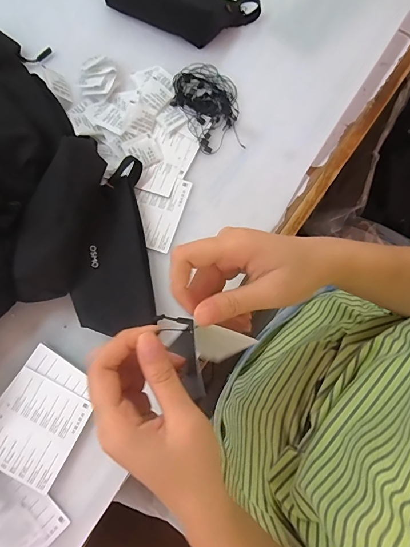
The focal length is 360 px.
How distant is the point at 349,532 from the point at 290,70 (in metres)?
0.529

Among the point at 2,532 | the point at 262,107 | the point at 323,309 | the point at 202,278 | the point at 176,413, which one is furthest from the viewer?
the point at 262,107

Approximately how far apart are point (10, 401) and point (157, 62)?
1.585 feet

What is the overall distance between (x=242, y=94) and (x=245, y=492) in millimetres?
479

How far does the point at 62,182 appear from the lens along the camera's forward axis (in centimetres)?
38.6

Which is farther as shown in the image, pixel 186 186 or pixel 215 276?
pixel 186 186

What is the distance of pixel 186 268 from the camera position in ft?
0.786

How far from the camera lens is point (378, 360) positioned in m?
0.331

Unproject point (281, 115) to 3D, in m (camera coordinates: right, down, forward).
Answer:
(0.103, -0.213, 0.494)

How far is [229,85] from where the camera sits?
19.46 inches

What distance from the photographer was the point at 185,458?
0.678 ft

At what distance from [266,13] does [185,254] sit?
1.513 feet

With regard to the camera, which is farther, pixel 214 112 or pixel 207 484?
pixel 214 112

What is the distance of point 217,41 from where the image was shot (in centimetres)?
51.1

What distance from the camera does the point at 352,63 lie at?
52.6cm

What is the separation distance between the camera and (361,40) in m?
0.534

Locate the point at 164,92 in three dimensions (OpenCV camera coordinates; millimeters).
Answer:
(-55, -242, 484)

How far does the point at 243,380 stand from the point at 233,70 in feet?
1.340

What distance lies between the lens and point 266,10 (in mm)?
515

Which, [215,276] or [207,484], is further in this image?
[215,276]

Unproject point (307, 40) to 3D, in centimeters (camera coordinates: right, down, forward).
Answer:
(14.5, -33.1, 52.2)

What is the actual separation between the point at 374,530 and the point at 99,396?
0.182 metres

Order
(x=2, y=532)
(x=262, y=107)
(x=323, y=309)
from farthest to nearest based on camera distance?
(x=262, y=107), (x=323, y=309), (x=2, y=532)
